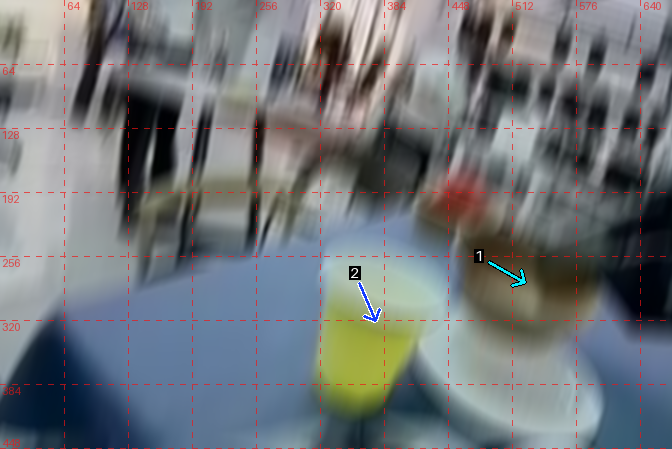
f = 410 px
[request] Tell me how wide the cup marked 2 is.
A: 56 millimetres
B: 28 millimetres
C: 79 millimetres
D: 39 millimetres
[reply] A
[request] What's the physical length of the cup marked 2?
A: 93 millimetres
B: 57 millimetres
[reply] A
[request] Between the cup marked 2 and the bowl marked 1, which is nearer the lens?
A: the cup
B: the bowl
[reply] A
